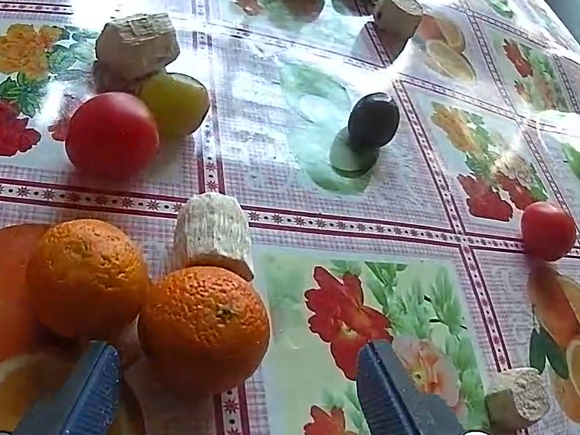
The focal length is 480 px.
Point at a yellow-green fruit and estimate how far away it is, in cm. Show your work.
Position in the image: (174, 100)
Opposite edges: (160, 73), (194, 131)
Span in pixels = √((194 - 160)² + (131 - 73)²) = 67 px
True span ≈ 2.7 cm
Distance from the camera = focal length · true span / span in pixels = 480 · 2.7 / 67 = 19.3 cm
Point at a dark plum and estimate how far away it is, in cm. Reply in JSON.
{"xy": [371, 120], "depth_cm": 21.4}
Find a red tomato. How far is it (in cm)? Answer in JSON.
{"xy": [111, 131], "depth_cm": 15.2}
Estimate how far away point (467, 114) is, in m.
0.285
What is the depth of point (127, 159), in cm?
15.7
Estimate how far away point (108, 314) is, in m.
0.122
